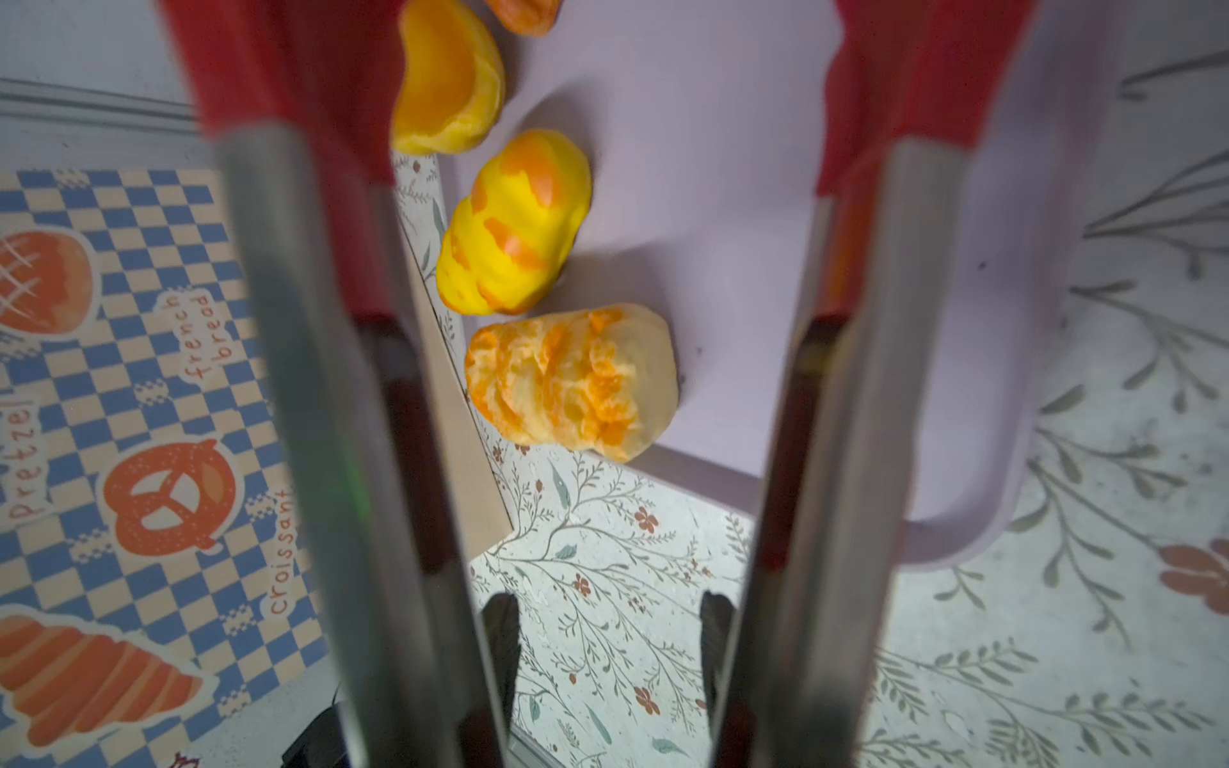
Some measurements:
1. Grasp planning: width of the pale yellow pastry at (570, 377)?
About 5.4 centimetres.
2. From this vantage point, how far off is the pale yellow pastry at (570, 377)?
About 16.7 centimetres.
